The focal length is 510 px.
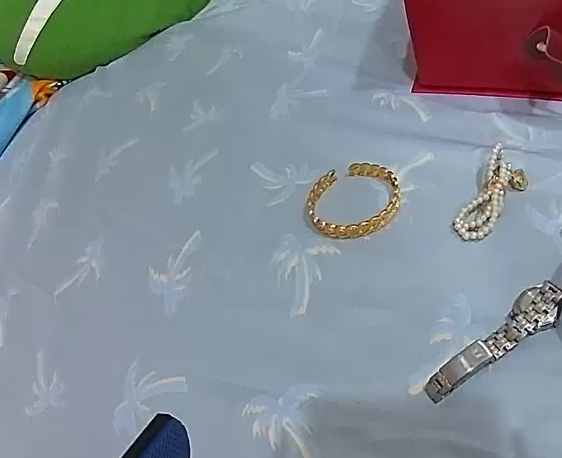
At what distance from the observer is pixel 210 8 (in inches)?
23.82

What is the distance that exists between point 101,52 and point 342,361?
51.0 cm

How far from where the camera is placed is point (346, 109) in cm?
38.3

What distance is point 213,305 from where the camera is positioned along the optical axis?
300 mm

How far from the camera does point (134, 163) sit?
424 millimetres

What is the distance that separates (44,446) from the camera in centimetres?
27.3

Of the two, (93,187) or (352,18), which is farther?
(352,18)

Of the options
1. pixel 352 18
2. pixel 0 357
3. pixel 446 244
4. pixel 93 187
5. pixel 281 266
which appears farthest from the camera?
pixel 352 18

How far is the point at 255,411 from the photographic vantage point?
249 mm

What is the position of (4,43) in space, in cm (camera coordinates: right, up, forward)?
(-35.7, 23.0, 54.0)

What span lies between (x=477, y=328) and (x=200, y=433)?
15.4cm

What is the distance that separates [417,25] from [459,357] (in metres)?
0.23

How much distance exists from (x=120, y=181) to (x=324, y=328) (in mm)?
236

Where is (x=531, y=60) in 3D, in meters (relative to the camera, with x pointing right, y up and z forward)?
(0.172, 0.124, 0.316)

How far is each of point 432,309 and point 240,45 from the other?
1.191ft

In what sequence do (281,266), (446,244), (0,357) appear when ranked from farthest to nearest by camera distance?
1. (0,357)
2. (281,266)
3. (446,244)

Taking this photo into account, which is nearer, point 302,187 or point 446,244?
point 446,244

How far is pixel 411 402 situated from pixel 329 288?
0.08 metres

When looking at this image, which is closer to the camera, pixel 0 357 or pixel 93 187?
pixel 0 357

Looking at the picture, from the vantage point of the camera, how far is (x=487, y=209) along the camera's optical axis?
0.28 m

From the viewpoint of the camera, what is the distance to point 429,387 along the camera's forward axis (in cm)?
22.4

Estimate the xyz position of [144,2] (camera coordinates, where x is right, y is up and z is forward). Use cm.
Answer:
(-18.4, 28.3, 58.7)

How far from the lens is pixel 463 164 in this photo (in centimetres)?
31.1
